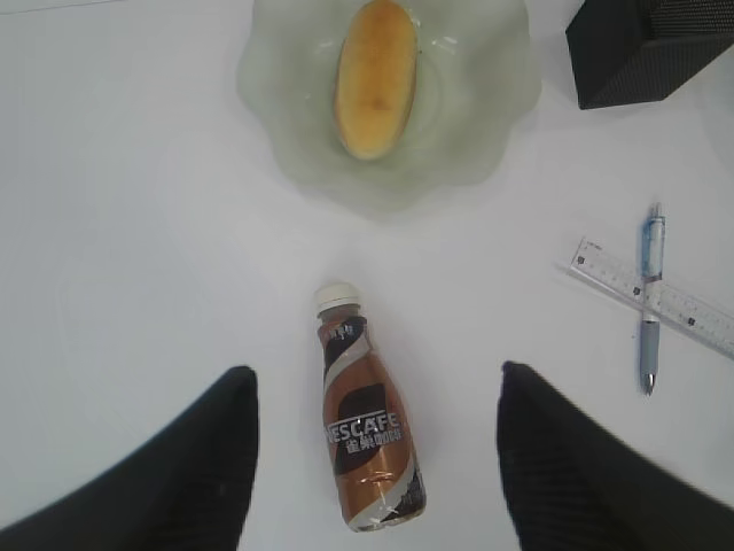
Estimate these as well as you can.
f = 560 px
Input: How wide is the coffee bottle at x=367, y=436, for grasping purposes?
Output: That'd be about 0.055 meters.
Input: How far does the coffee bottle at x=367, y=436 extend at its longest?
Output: Probably 0.164 meters.
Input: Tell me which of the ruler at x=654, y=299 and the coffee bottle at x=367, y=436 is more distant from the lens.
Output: The ruler is the farther one.
